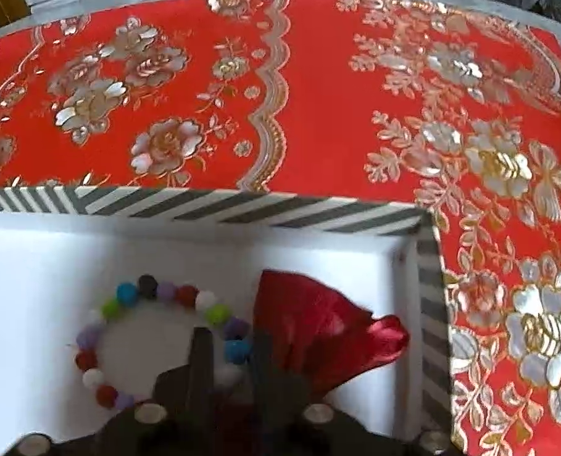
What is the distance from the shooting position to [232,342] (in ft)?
0.45

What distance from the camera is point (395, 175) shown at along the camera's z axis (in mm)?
194

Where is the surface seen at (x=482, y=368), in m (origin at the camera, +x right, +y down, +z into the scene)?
(0.089, 0.058, 0.137)

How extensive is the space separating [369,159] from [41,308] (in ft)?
0.61

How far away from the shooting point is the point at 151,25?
0.31 meters

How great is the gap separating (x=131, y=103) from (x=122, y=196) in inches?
4.87

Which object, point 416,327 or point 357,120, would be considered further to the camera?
point 357,120

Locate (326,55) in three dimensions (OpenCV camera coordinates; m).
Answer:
(0.038, -0.129, 0.261)

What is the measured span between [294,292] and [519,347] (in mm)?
109

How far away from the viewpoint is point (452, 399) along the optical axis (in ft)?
0.32

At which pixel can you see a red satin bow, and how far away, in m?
(317, 327), 0.133 m

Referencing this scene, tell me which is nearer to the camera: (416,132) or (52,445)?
(52,445)

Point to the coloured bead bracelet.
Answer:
[145, 285]

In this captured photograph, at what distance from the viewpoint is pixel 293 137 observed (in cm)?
21.1

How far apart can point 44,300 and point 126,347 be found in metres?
0.05

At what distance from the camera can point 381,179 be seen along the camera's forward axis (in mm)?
193

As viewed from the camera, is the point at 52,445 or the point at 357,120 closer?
the point at 52,445

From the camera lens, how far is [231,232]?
0.16m

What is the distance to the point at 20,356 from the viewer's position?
137 millimetres
